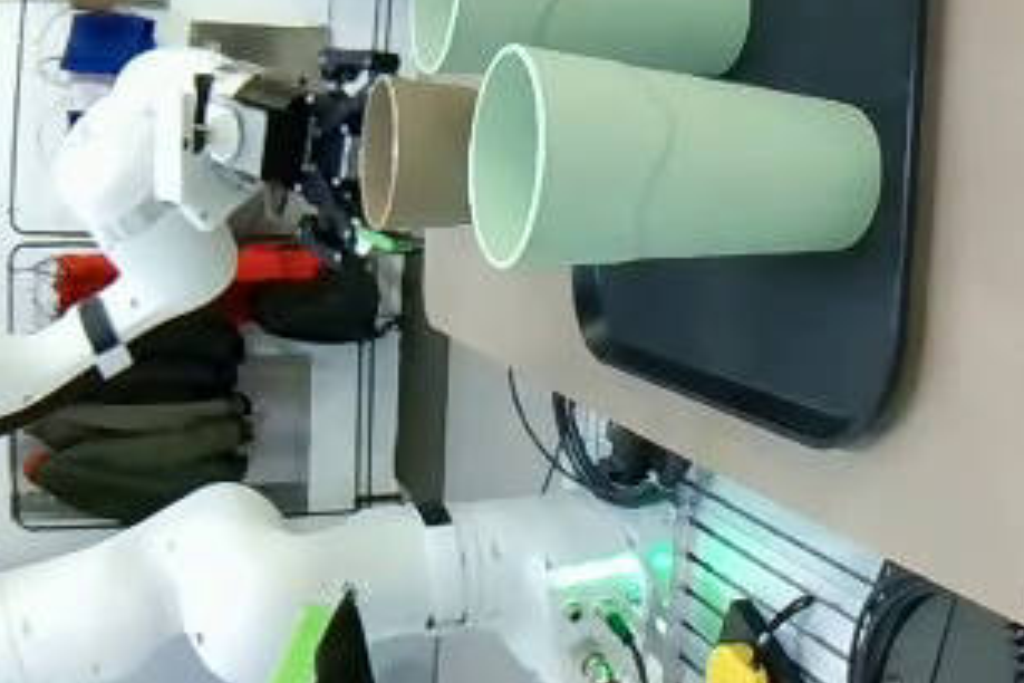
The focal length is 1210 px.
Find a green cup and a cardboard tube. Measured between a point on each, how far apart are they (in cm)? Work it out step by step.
Green cup: at (604, 159), depth ≈ 44.1 cm
Cardboard tube: at (416, 125), depth ≈ 62.1 cm
Offset in the image plane ≈ 11.6 cm
Depth offset = 62.1 - 44.1 = 18.0 cm
Total distance = √(offset in the image plane² + depth offset²) = √(11.6² + 18.0²) = 21.4 cm
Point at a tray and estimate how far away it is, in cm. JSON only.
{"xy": [788, 343], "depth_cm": 57.5}
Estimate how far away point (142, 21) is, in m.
3.815
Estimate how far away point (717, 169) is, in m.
0.468
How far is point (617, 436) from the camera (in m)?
1.005
